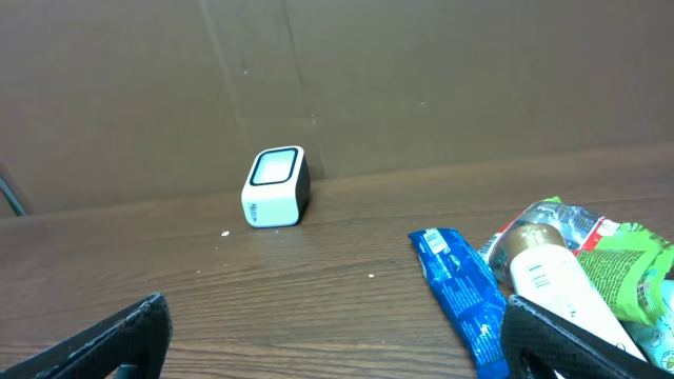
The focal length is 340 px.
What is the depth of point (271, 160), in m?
0.57
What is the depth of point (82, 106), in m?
0.70
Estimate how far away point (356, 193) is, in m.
0.58
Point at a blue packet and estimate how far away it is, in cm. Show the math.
Position in the image: (457, 272)
Edges: (444, 312), (496, 284)
Size in the image = √((496 - 444)² + (312 - 284)²) = 59 px
Physical size ≈ 5.1 cm
Distance from the camera = focal length × physical size / size in the image = 340 × 5.1 / 59 = 29.4 cm
